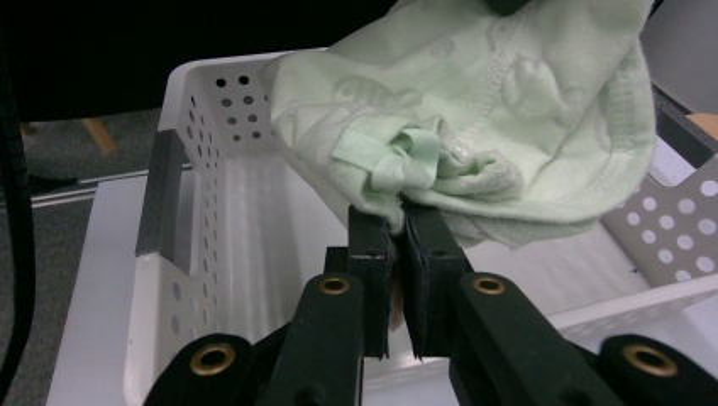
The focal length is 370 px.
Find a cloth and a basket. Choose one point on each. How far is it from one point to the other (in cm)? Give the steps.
Cloth: at (469, 112), depth ≈ 10.8 cm
Basket: at (241, 227), depth ≈ 25.5 cm
Offset across the image ≈ 12.2 cm
Depth offset = 25.5 - 10.8 = 14.7 cm
Straight-line distance = √(offset across the image² + depth offset²) = √(12.2² + 14.7²) = 19.1 cm
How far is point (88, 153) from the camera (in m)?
1.252
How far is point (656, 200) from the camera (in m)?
0.225
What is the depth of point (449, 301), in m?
0.075
